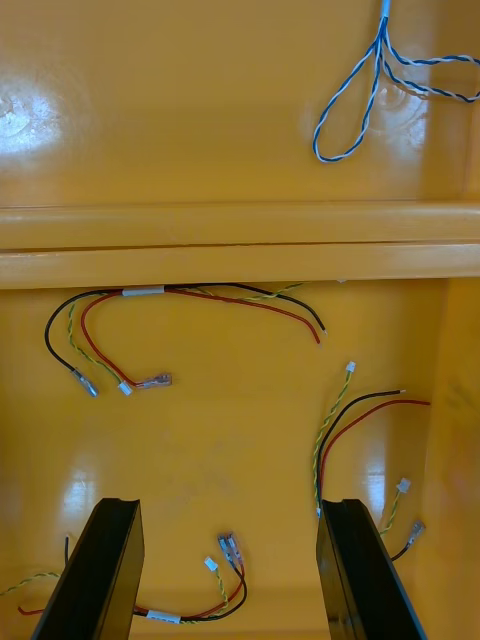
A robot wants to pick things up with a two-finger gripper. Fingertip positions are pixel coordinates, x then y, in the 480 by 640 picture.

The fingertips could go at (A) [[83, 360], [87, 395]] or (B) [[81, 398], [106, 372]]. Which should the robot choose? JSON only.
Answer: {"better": "B", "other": "slips"}

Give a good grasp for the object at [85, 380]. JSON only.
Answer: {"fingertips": [[62, 397], [110, 358]]}

